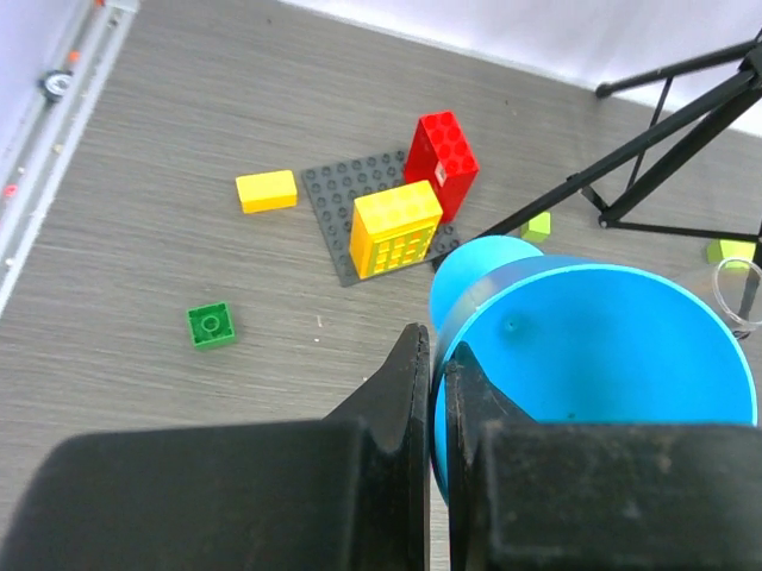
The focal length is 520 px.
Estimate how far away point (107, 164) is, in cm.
46.9
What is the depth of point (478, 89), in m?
0.619
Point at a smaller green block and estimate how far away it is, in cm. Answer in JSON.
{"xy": [210, 318], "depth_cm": 42.5}
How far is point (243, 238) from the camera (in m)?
0.477
